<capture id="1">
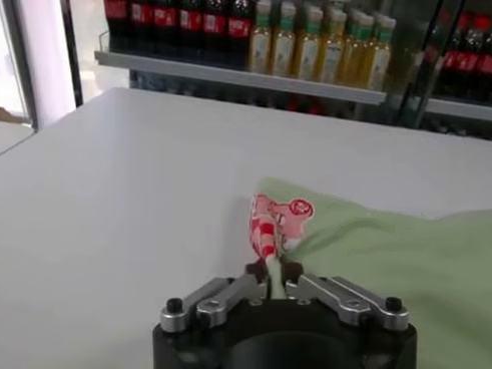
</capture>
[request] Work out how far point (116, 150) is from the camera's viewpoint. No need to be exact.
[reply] 14 inches
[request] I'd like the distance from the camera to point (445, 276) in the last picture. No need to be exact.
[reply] 10 inches
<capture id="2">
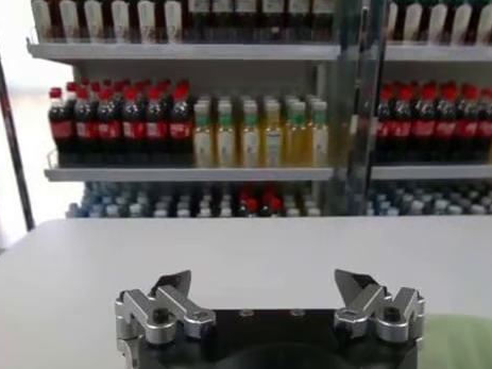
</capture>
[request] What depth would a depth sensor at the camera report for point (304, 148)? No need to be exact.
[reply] 43 inches
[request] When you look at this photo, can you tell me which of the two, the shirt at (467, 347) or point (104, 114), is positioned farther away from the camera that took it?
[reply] Point (104, 114)
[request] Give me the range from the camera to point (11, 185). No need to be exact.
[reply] 71 inches
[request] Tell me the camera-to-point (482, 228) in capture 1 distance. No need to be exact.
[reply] 12 inches
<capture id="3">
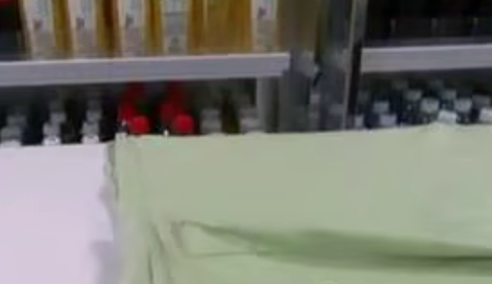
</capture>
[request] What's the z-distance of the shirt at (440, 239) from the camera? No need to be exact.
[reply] 14 inches
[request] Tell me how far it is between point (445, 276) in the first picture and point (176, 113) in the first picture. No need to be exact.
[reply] 15 inches
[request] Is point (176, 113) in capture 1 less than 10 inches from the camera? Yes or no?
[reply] No
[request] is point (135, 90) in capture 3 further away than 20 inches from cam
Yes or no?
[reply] Yes
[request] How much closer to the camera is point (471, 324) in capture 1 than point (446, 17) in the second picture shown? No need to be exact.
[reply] 32 inches
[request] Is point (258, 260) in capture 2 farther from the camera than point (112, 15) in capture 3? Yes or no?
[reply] No
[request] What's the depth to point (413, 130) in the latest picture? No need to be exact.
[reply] 20 inches
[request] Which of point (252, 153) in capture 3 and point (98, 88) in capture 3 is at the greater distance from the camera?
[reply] Point (98, 88) in capture 3
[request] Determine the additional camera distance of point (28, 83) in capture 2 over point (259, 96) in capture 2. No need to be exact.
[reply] 12 inches
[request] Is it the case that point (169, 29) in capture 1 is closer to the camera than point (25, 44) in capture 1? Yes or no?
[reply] Yes
